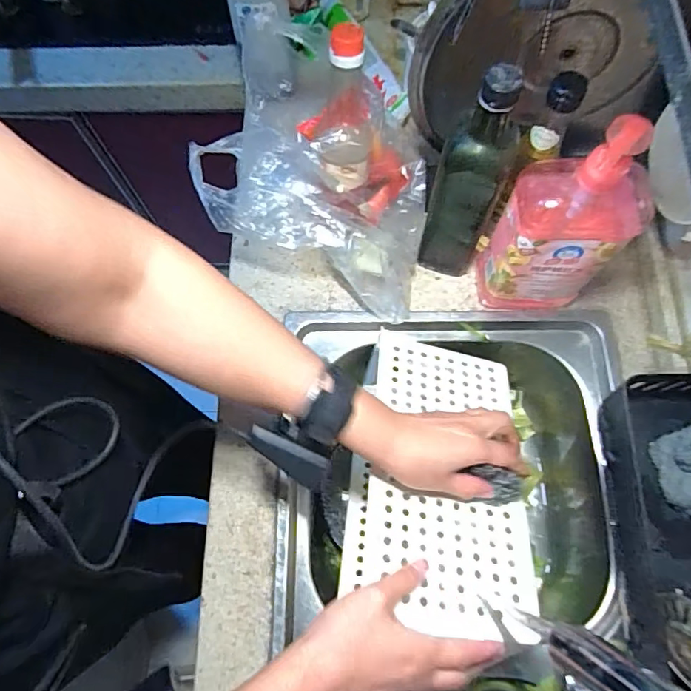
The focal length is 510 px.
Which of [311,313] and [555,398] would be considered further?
[555,398]

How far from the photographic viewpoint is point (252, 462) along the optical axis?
0.581 meters

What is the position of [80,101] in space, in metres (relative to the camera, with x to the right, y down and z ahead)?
(-0.423, -0.389, 0.807)

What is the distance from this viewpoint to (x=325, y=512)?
0.661m

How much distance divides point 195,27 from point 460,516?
819 mm

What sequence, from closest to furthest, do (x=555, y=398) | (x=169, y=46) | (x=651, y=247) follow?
(x=651, y=247) < (x=555, y=398) < (x=169, y=46)

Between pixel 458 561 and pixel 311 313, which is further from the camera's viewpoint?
pixel 311 313

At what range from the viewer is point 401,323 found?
2.060ft

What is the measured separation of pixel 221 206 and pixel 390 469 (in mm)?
319

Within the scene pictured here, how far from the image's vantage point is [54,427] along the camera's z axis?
0.351 m

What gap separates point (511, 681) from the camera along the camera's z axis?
1.764 feet

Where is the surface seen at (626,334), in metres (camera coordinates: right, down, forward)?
(0.351, -0.014, 0.632)

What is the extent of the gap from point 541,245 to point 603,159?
0.312ft

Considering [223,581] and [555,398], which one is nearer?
[223,581]

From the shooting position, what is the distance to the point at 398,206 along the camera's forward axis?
0.608 m

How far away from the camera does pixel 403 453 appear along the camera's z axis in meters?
0.419

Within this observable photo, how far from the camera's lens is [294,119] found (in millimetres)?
651

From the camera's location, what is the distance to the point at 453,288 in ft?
2.147

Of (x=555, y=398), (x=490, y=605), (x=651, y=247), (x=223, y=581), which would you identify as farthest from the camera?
(x=555, y=398)

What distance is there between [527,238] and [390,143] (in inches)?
7.86

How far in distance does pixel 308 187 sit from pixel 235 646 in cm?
49.6

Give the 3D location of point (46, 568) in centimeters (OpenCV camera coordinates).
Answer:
(-18.3, 13.6, 30.9)

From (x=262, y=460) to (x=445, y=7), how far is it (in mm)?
489
